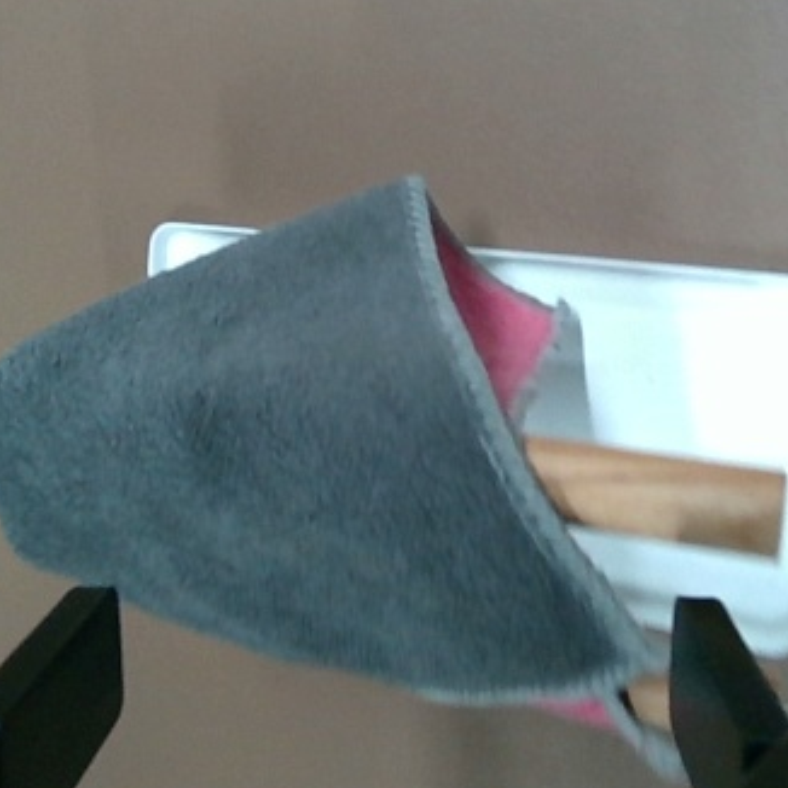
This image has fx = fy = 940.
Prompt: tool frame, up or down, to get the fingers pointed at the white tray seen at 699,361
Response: up

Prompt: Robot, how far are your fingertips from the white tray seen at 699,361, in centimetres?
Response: 14.1cm

